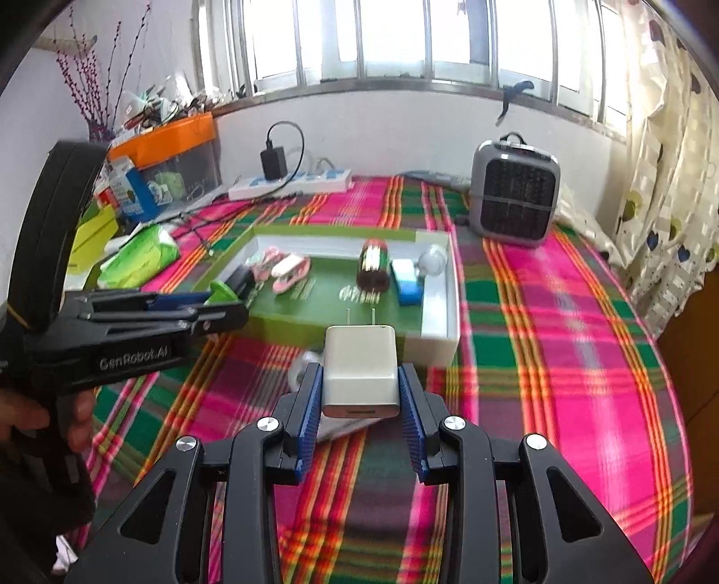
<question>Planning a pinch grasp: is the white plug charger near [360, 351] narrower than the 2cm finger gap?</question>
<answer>no</answer>
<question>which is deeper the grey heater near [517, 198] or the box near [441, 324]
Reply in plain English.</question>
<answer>the grey heater</answer>
